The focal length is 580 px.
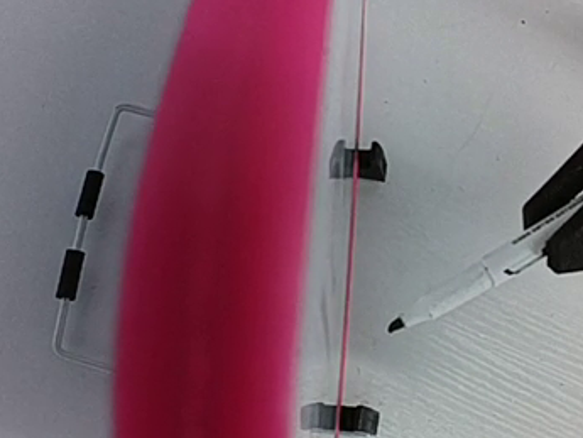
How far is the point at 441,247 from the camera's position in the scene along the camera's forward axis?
35.0 cm

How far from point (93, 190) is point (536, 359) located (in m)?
0.29

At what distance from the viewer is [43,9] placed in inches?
14.56

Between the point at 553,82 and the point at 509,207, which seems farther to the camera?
the point at 553,82

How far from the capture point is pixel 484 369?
0.32 m

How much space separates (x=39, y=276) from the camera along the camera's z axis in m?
0.29

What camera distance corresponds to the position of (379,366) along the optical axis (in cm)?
31.0

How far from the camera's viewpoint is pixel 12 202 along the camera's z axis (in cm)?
30.7

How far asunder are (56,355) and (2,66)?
7.78 inches

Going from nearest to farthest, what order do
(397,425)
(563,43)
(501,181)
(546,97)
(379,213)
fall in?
(397,425), (379,213), (501,181), (546,97), (563,43)

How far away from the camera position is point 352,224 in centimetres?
34.5

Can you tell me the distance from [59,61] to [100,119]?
0.06m

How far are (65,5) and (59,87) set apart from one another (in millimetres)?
76

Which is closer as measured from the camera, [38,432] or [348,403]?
[38,432]

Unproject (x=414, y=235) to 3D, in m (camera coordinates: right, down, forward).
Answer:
(0.076, 0.011, 0.350)

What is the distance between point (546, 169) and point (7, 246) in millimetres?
365

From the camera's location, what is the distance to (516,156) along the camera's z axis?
1.298 ft

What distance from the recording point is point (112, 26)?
14.71 inches

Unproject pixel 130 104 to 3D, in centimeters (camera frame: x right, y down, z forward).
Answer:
(-10.2, -7.2, 35.0)

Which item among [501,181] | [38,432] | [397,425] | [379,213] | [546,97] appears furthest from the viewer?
[546,97]

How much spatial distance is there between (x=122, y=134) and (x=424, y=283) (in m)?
0.20

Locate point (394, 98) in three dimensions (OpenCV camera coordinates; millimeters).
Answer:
(72, -84, 394)

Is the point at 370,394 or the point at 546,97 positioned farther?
the point at 546,97
